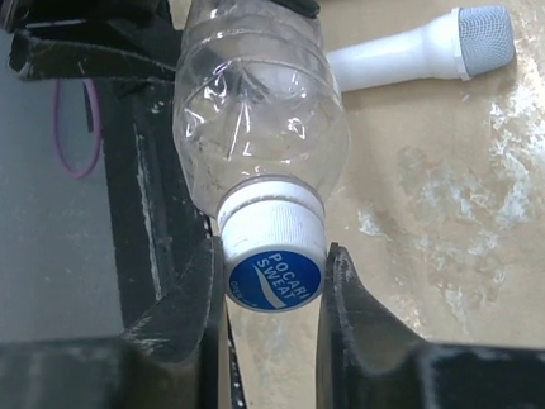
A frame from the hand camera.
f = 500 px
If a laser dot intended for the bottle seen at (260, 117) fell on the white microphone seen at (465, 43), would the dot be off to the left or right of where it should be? Right.
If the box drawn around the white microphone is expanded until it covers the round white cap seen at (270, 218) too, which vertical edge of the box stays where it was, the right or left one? Right.
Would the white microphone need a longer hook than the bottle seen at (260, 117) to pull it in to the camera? Yes.
